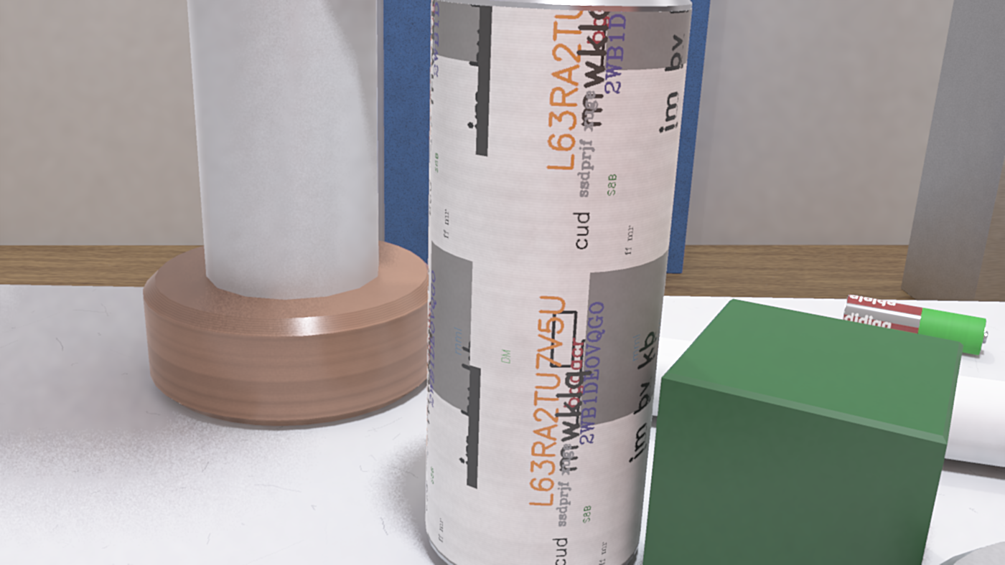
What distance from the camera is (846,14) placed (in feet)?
8.241

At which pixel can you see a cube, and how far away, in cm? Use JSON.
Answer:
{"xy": [799, 442], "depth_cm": 19.2}

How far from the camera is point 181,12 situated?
2316mm

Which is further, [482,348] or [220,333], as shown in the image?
[220,333]

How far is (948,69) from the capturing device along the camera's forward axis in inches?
85.23

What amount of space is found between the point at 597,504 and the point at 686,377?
0.114 feet

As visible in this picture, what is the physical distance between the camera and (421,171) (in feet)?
7.563

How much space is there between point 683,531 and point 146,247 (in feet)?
8.081

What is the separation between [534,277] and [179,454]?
138mm

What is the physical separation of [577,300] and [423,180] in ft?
7.045

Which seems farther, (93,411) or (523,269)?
(93,411)

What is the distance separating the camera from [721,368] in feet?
0.672

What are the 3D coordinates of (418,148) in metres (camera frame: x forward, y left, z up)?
(2.287, 0.200, 0.320)

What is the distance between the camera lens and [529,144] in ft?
0.592

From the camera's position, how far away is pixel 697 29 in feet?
7.303

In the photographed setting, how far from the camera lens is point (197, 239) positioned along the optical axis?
2505mm

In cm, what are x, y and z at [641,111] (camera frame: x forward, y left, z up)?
(18.2, -2.6, 3.3)

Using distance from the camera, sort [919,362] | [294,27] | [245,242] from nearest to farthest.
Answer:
[919,362]
[294,27]
[245,242]
